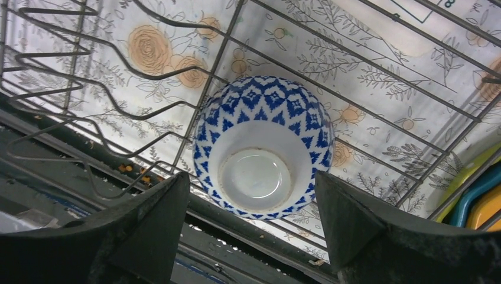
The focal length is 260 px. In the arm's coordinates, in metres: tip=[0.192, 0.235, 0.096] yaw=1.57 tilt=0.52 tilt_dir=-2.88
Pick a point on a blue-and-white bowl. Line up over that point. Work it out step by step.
Blue-and-white bowl: at (262, 147)
Spot straight below the gripper: (253, 169)
Offset right in the picture: about 0.005 m
Offset up in the picture: about 0.013 m
Picture right, in the arm's axes = (cos(yaw), sin(yaw)) = (cos(1.57), sin(1.57)) = (0.001, 1.000)
Picture up, in the arm's axes = (-sin(yaw), cos(yaw)) = (-1.000, 0.001)
Move = offset right * picture right + offset up * picture up = 0.005 * (0.001, 1.000) + 0.013 * (-1.000, 0.001) = (-0.013, 0.005) m
New position = tip + move = (0.192, 0.235) + (-0.013, 0.005) = (0.179, 0.240) m
Length of the move = sqrt((-0.013)^2 + 0.005^2) = 0.014 m
Already lined up (within 0.02 m)? 0.014 < 0.02, so yes
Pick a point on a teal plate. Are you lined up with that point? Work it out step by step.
Teal plate: at (462, 208)
Spot straight below the gripper: (253, 169)
Offset right in the picture: about 0.158 m
Offset up in the picture: about -0.048 m
Picture right, in the arm's axes = (cos(yaw), sin(yaw)) = (cos(1.57), sin(1.57)) = (0.001, 1.000)
Picture up, in the arm's axes = (-sin(yaw), cos(yaw)) = (-1.000, 0.001)
Move = offset right * picture right + offset up * picture up = 0.158 * (0.001, 1.000) + (-0.048) * (-1.000, 0.001) = (0.048, 0.158) m
New position = tip + move = (0.192, 0.235) + (0.048, 0.158) = (0.240, 0.393) m
Length of the move = sqrt(0.048^2 + 0.158^2) = 0.165 m
Lined up (within 0.02 m)? 0.165 >= 0.02, so no
